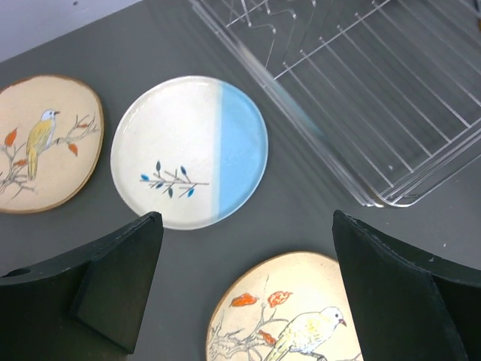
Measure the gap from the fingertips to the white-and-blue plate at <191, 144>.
0.257m.
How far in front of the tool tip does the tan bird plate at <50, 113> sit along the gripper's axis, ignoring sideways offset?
0.257m more.
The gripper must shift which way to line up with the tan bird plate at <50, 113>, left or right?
Going by the photo, left.
